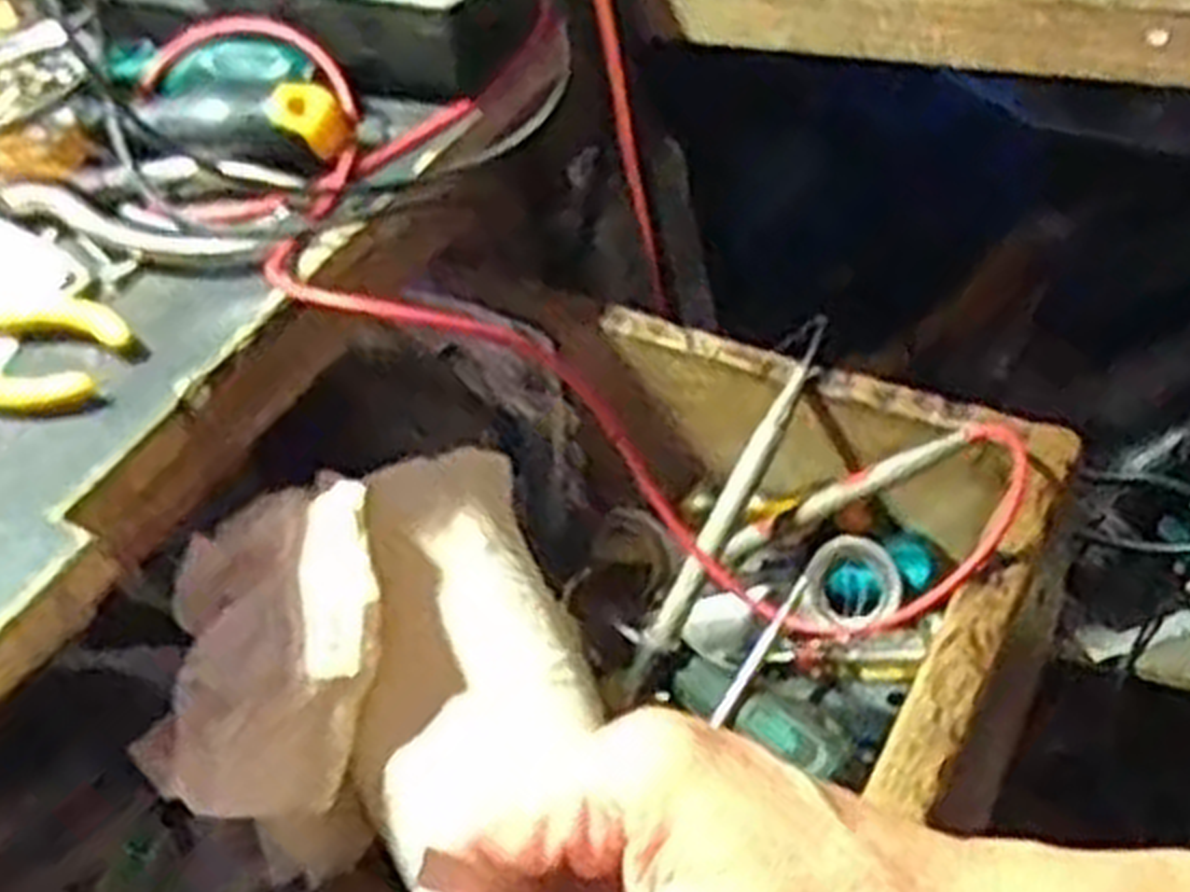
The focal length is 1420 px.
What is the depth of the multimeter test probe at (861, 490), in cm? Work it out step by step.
Opposite edges: (723, 553), (963, 432)
Actual span ≈ 9.6 cm
Span in pixels = √((963 − 723)² + (553 − 432)²) = 269 px
Distance from the camera = focal length × actual span ÷ span in pixels = 1420 × 9.6 ÷ 269 = 50.7 cm
